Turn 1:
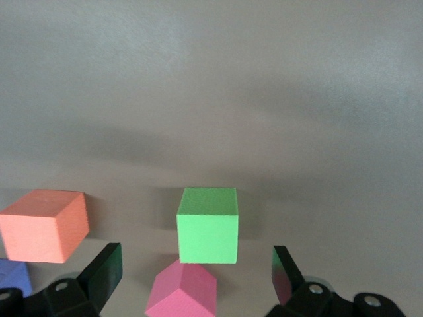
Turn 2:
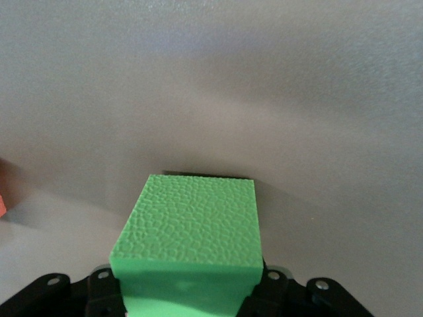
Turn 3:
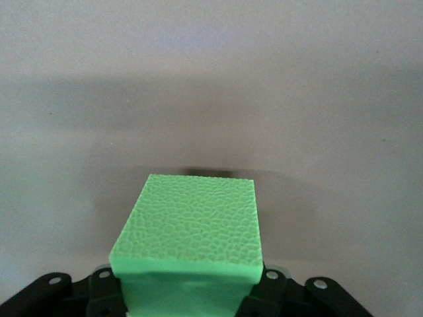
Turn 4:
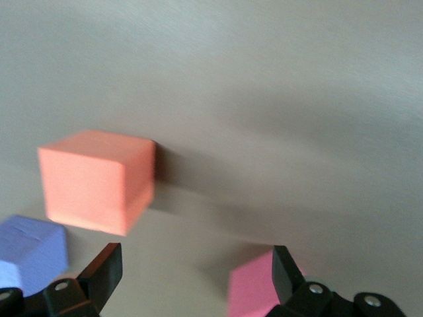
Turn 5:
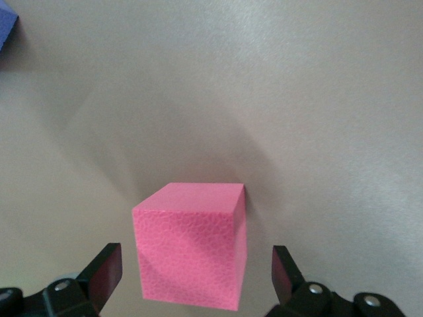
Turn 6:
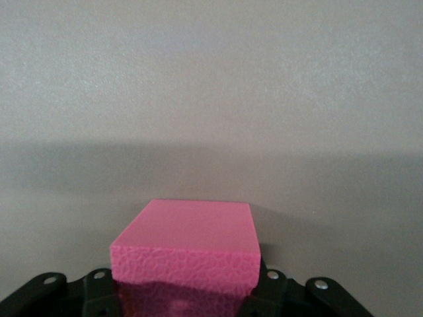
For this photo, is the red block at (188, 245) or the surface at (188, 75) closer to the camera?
red block at (188, 245)
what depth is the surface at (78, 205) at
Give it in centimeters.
16.1
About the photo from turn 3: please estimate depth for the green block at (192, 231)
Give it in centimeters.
11.0
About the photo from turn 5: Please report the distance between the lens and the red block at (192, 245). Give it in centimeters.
14.4
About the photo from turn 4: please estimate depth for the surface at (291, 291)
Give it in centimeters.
11.4
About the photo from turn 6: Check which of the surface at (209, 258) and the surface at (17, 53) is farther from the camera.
surface at (17, 53)
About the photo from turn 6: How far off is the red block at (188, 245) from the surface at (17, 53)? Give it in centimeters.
15.0
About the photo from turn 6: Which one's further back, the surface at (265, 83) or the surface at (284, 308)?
surface at (265, 83)
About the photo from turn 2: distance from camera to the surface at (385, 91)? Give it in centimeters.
11.7
